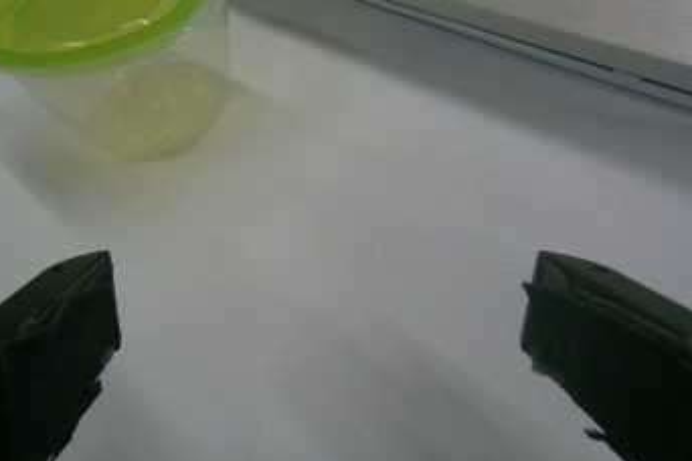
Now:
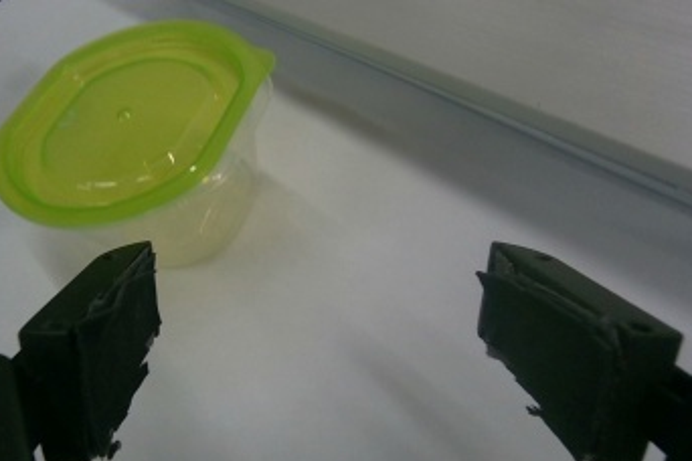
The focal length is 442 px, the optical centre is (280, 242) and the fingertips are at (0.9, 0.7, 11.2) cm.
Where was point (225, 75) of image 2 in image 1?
out of view
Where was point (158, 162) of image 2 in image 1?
[130, 23]
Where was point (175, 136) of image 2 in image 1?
[148, 8]
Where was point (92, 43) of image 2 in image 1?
out of view
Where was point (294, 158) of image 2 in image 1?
[266, 67]
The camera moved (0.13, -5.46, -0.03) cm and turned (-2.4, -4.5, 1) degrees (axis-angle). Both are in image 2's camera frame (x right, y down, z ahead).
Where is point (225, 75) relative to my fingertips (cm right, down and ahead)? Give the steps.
In image 1: out of view, so can't triangulate
Estimated depth ≈ 16.6 cm
Right of the camera = (x − centre x) × depth ÷ focal length = (225 − 280) × 16.6 ÷ 442 = -2.1 cm
Down from the camera = (y − centre y) × depth ÷ focal length = (75 − 242) × 16.6 ÷ 442 = -6.3 cm
From the fingertips = (right, down, depth) − fingertips = (-2.1, -6.3, 16.6) − (0.9, 0.7, 11.2) = (-3.0, -7.0, 5.4) cm
Would closing now pinch that exact spot? no
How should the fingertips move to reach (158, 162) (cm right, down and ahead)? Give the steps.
In image 1: (130, 23)
Lens distortion: small
With the camera's turn undone = (130, 23) rotated by (2.4, 4.5, -1) degrees = (161, 7)
Disparity in y = 7 − 162 = -155 px
Pixels from centre = 7 − 242 = -235 px
Depth = (focal length × move down − pixels from centre × move ahead) ÷ disparity = (442 × (-5.46) − (-235) × (-0.03)) ÷ (-155) = (-2413.32 − 7.05) ÷ (-155) = -2420.37 ÷ (-155) = 15.6 cm
Right of the camera = (x − centre x) × depth ÷ focal length = (158 − 280) × 15.6 ÷ 442 = -4.3 cm
Down from the camera = (y − centre y) × depth ÷ focal length = (162 − 242) × 15.6 ÷ 442 = -2.8 cm
From the fingertips = (right, down, depth) − fingertips = (-4.3, -2.8, 15.6) − (0.9, 0.7, 11.2) = (-5.2, -3.5, 4.4) cm
Would closing now pinch that exact spot? no
